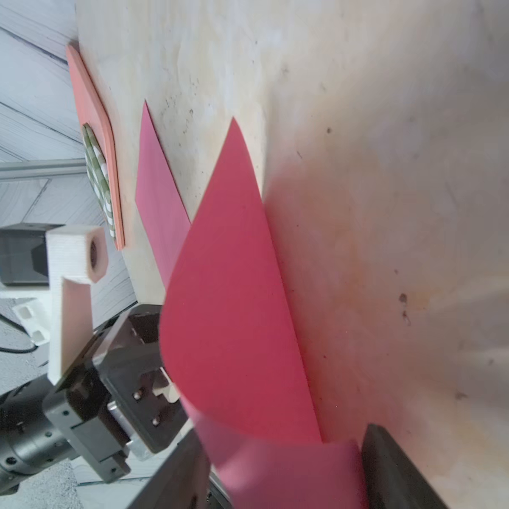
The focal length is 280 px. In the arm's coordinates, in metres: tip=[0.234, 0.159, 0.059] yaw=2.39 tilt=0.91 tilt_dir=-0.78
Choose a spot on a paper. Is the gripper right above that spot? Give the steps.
Paper: at (163, 213)
Where the gripper would land: (382, 362)
Offset right in the picture ≈ -0.289 m
Offset up in the picture ≈ 0.001 m
Picture right, in the arm's axes = (cos(yaw), sin(yaw)) = (cos(2.39), sin(2.39)) = (-0.731, 0.683)
Picture up, in the arm's axes = (-sin(yaw), cos(yaw)) = (-0.683, -0.731)
Move = offset right × picture right + offset up × picture up = -0.289 × (-0.731, 0.683) + 0.001 × (-0.683, -0.731) = (0.211, -0.198) m
New position = tip + move = (0.234, 0.159) + (0.211, -0.198) = (0.445, -0.039) m
Distance to move = √(0.211² + (-0.198)²) = 0.289 m
Lined up (within 0.02 m)? 0.289 ≥ 0.02, so no
